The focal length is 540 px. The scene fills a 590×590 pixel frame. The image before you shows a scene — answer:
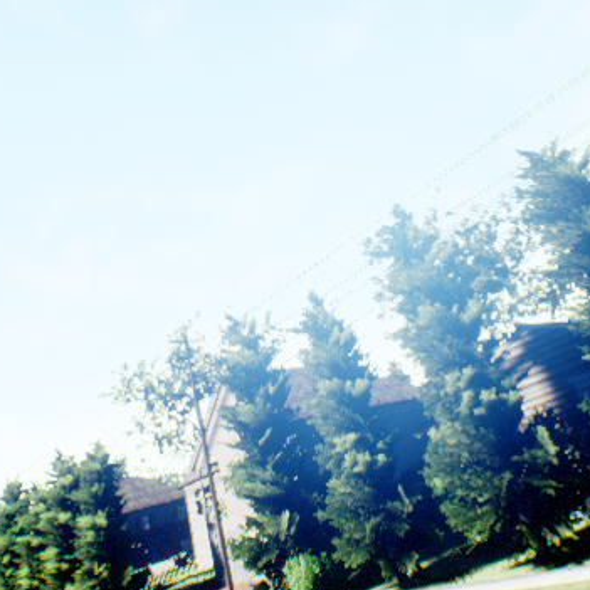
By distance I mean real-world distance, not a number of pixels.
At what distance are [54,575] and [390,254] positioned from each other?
34.3 m

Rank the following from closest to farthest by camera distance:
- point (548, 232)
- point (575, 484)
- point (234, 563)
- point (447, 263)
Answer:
point (548, 232)
point (575, 484)
point (447, 263)
point (234, 563)

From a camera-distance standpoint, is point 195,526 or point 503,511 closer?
point 503,511

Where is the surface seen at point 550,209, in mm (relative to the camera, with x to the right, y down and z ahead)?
(7570, -2595, 15621)

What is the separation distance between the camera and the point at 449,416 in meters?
18.7

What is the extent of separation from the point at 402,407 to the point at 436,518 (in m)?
18.1

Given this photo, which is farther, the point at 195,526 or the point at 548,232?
the point at 195,526

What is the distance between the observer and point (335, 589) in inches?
886

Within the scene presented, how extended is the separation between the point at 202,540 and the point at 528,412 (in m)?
33.4

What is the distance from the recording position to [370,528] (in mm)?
20334

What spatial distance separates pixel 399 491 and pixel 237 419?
332 inches

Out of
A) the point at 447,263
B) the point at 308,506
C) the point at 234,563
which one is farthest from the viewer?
the point at 234,563

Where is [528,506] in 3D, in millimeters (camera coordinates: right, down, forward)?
(6887, 6011, 17130)

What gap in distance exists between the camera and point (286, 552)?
2475cm

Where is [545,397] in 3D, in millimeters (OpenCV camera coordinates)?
(9151, 3543, 20512)

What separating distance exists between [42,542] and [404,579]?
1336 inches

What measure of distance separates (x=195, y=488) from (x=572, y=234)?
3975cm

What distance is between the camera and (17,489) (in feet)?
166

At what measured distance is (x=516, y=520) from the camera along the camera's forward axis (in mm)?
18857

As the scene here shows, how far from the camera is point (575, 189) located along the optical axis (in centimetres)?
1553

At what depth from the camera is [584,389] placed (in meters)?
19.5

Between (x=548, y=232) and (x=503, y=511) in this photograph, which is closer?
(x=548, y=232)

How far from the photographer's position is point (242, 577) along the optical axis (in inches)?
1371
